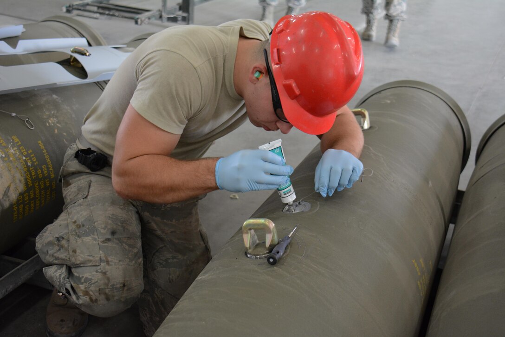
Q1. Across, is the red hard hat bigger than 0.13 metres?
A1. yes

Q2. Across, is the blue nitrile glove at (252, 171) bigger than 0.2 metres?
A2. no

Q3. Across, is the gold lifting lug at (254, 240) bigger than 0.04 metres?
A3. yes

